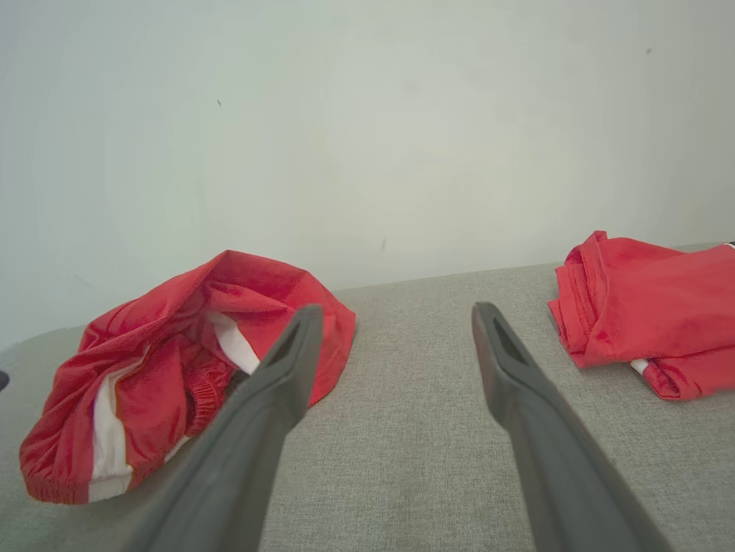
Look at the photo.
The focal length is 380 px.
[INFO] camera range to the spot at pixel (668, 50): 431 millimeters.
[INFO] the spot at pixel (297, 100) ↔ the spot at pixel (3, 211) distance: 592 millimeters.
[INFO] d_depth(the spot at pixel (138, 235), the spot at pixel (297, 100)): 137 millimeters.
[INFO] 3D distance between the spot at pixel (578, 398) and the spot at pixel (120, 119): 709 millimeters.
